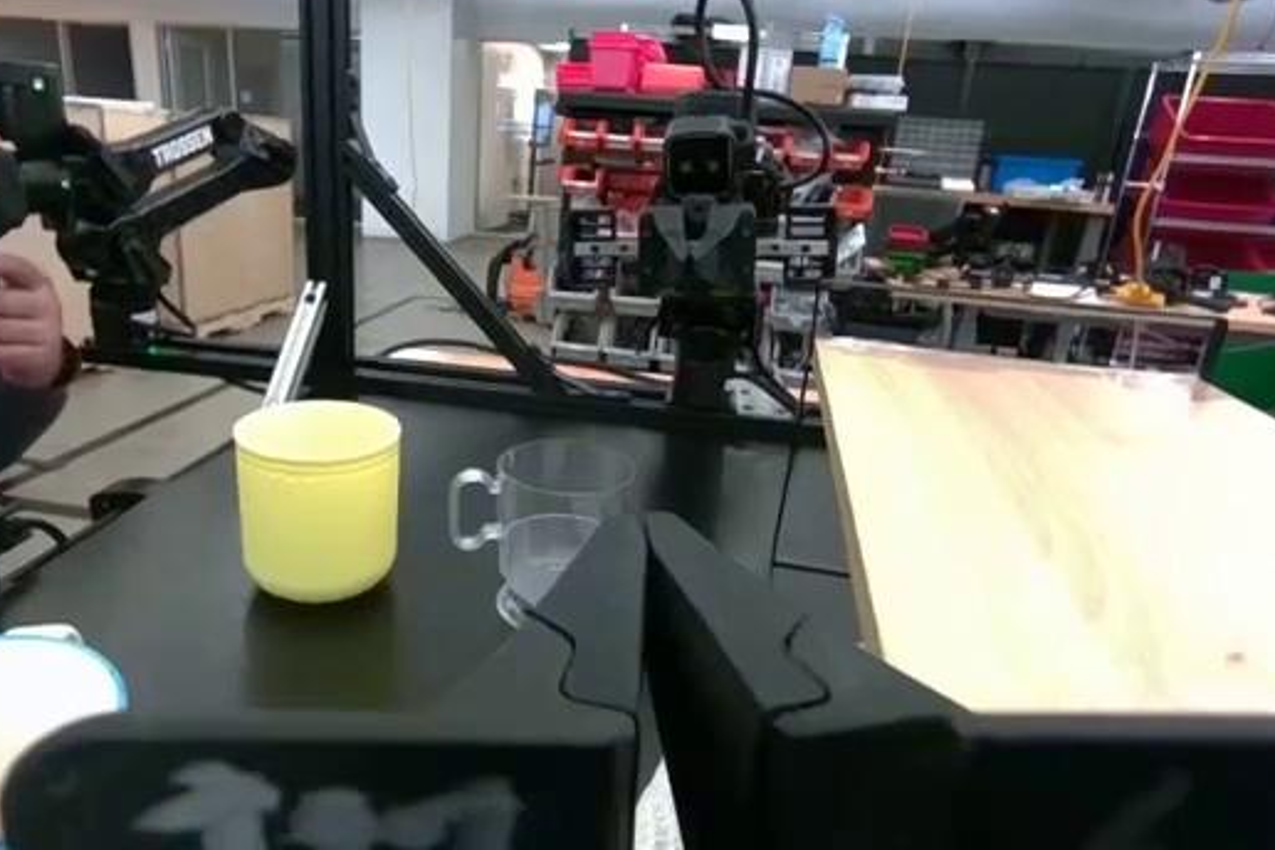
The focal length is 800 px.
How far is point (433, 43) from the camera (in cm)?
423.2
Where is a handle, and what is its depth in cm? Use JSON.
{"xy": [470, 475], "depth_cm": 41.8}
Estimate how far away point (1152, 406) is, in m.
0.367
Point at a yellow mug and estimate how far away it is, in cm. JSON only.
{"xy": [285, 478], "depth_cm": 39.7}
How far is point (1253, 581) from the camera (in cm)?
21.2
